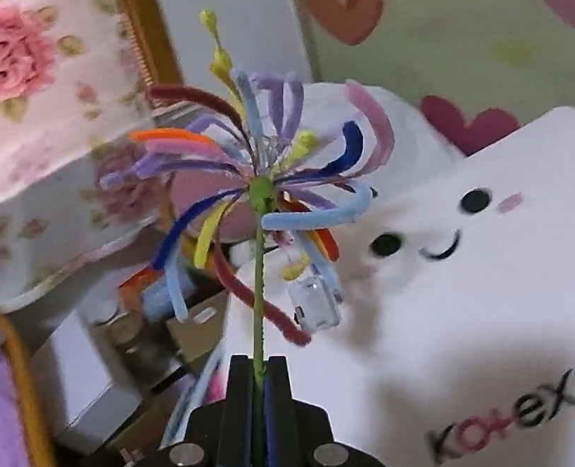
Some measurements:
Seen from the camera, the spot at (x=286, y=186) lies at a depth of 8 inches.
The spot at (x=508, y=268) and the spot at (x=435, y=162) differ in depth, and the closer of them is the spot at (x=508, y=268).
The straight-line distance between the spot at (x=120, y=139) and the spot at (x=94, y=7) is 12 inches.
